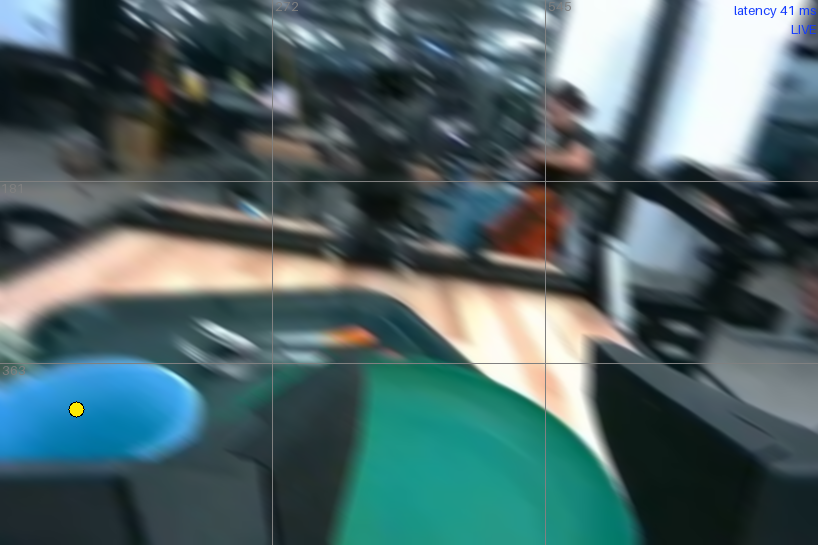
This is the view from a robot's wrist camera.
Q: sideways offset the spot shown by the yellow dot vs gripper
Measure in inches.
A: left: 6.9
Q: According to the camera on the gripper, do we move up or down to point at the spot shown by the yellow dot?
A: down
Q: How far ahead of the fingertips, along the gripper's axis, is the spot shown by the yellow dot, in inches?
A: 3.7
